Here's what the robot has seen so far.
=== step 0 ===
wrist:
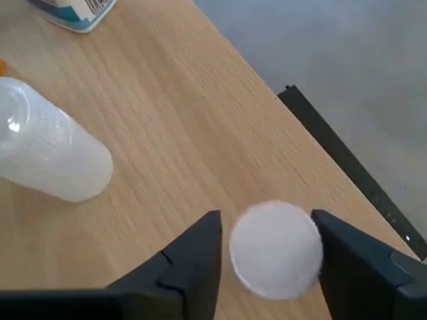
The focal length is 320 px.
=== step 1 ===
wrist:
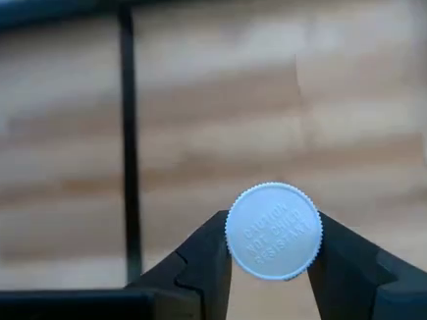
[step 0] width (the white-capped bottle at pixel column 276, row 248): 25 mm
